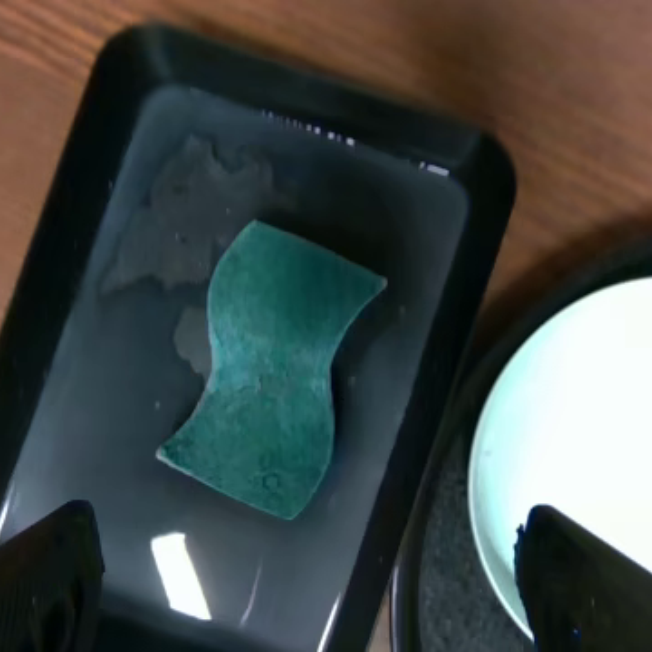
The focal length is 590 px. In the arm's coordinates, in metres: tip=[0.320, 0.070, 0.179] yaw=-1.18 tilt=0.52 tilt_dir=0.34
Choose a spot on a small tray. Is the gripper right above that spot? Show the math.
Small tray: at (46, 363)
Where the gripper would land: (296, 430)
Offset right in the image ≈ -0.118 m
Offset up in the image ≈ 0.028 m
Image right, in the arm's axes = (cos(yaw), sin(yaw)) = (cos(-1.18), sin(-1.18)) = (0.381, -0.925)
Image up, in the arm's axes = (-sin(yaw), cos(yaw)) = (0.925, 0.381)
Move = offset right × image right + offset up × image up = -0.118 × (0.381, -0.925) + 0.028 × (0.925, 0.381) = (-0.019, 0.120) m
Goal = tip + move = (0.320, 0.070) + (-0.019, 0.120) = (0.301, 0.190) m
Length of the move = √((-0.019)² + 0.120²) = 0.121 m
Lined up (within 0.02 m)? 0.121 ≥ 0.02, so no
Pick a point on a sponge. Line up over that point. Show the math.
Sponge: at (267, 370)
Where the gripper would land: (296, 430)
Offset right in the image ≈ -0.012 m
Offset up in the image ≈ 0.026 m
Image right, in the arm's axes = (cos(yaw), sin(yaw)) = (cos(-1.18), sin(-1.18)) = (0.381, -0.925)
Image up, in the arm's axes = (-sin(yaw), cos(yaw)) = (0.925, 0.381)
Move = offset right × image right + offset up × image up = -0.012 × (0.381, -0.925) + 0.026 × (0.925, 0.381) = (0.019, 0.021) m
Goal = tip + move = (0.320, 0.070) + (0.019, 0.021) = (0.339, 0.091) m
Length of the move = √(0.019² + 0.021²) = 0.028 m
Lined up before the move (within 0.02 m)? 0.028 ≥ 0.02, so no
